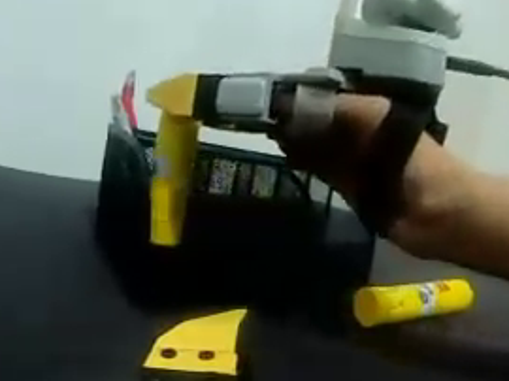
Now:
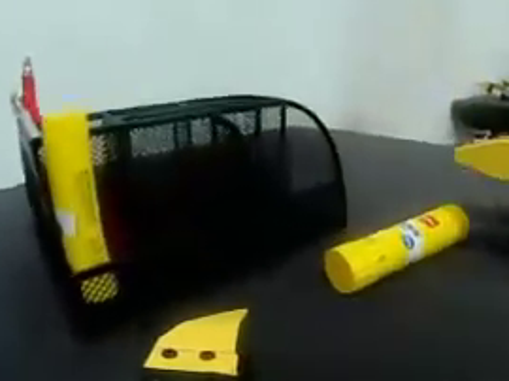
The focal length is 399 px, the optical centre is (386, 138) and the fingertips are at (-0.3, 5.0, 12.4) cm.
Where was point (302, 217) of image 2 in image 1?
[331, 269]
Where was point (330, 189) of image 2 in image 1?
[359, 248]
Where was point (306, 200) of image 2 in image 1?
[337, 252]
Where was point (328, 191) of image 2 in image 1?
[357, 249]
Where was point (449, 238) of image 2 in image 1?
[458, 304]
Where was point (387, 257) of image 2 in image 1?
[405, 305]
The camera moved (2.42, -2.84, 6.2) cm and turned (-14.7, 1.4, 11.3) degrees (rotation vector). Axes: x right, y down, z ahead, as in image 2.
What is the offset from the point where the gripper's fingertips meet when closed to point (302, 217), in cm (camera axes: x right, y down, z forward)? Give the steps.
In image 1: (331, 269)
Lens distortion: small
Without the rotation = (331, 269) rotated by (14.7, -1.4, -11.3) degrees = (340, 172)
Shift in y = 172 − 217 = -45 px
Pixels from centre = 172 − 138 = 34 px
Depth = (focal length × move down − pixels from centre × move ahead) ÷ shift = (399 × (-2.84) − 34 × 6.2) ÷ (-45) = (-1133.16 − 210.8) ÷ (-45) = -1343.96 ÷ (-45) = 29.9 cm
Right of the camera ≈ -6.4 cm
Down from the camera ≈ 6.1 cm
From the fingertips = (right, down, depth) − fingertips = (-6.4, 6.1, 29.9) − (-0.3, 5.0, 12.4) = (-6.1, 1.1, 17.5) cm
If I closed now, would that point be between the fingertips? no
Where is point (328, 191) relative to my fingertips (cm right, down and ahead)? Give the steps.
In image 1: (357, 249)
Lens distortion: too large to triangulate
Estimated depth ≈ 31.1 cm
Right of the camera = (x − centre x) × depth ÷ focal length = (328 − 386) × 31.1 ÷ 399 = -4.5 cm
Down from the camera = (y − centre y) × depth ÷ focal length = (191 − 138) × 31.1 ÷ 399 = 4.1 cm
From the fingertips = (right, down, depth) − fingertips = (-4.5, 4.1, 31.1) − (-0.3, 5.0, 12.4) = (-4.2, -0.9, 18.7) cm
If I closed now, would that point be between the fingertips? no
